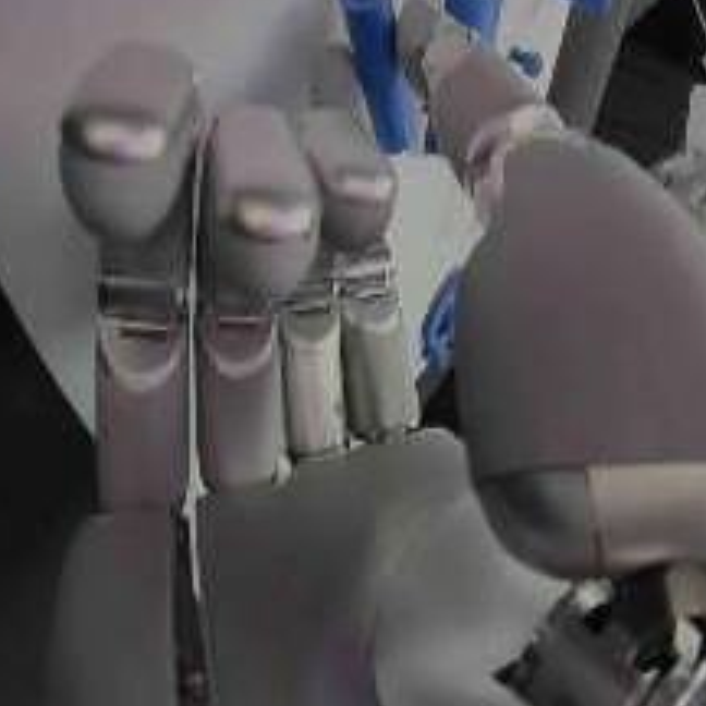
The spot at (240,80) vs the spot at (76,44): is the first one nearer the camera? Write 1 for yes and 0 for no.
0
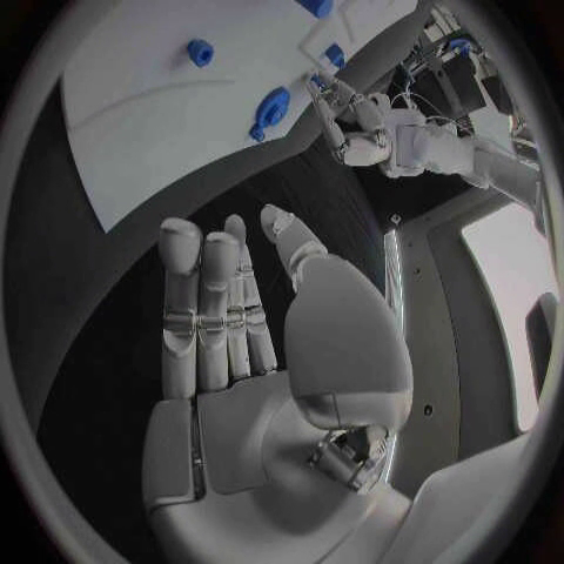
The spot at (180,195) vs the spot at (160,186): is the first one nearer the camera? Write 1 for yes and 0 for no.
0
